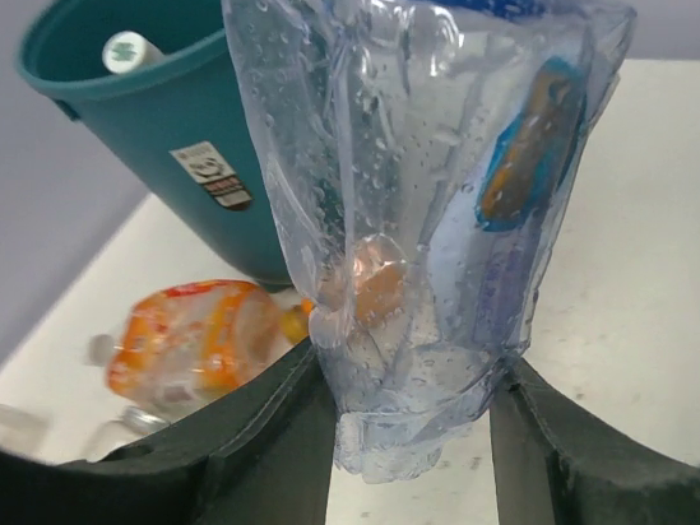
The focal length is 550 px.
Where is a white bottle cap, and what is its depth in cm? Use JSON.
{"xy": [130, 52], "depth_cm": 33.9}
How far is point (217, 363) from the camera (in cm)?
45.7
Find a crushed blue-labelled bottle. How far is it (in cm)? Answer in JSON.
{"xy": [427, 83], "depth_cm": 7.2}
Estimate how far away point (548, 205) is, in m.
0.09
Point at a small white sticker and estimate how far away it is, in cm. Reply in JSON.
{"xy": [198, 157], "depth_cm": 38.6}
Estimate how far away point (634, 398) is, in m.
0.42
